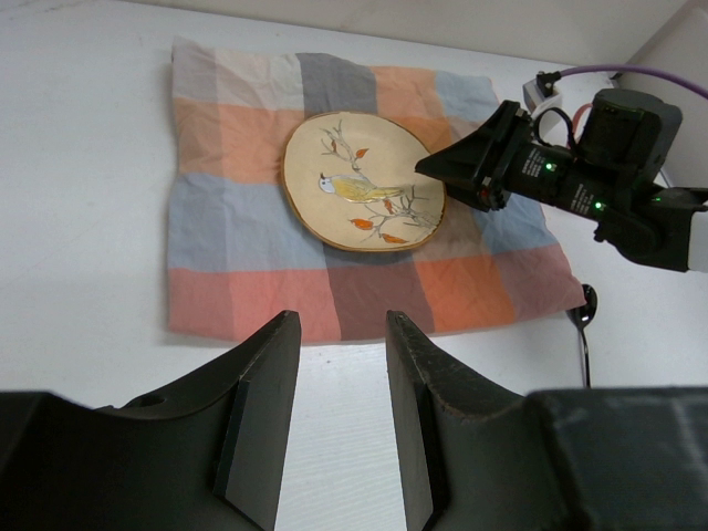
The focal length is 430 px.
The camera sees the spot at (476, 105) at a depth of 24.2 inches.
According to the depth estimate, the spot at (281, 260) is 17.5 inches from the camera.
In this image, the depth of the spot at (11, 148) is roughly 16.4 inches.
